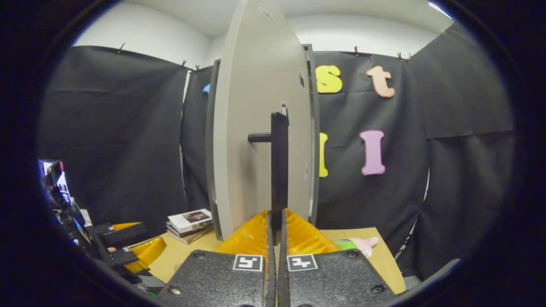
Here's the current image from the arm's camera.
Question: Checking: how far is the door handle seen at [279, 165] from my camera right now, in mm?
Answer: Close to 134 millimetres.

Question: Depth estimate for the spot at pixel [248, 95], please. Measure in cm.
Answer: Close to 16.1 centimetres.

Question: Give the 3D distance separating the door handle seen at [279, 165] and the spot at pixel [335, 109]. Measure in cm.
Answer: That's roughly 91.9 centimetres.

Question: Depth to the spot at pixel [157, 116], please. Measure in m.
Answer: 0.857 metres from the camera.

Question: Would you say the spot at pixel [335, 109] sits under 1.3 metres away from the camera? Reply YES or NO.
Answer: YES

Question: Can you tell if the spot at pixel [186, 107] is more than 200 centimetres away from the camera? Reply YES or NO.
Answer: NO

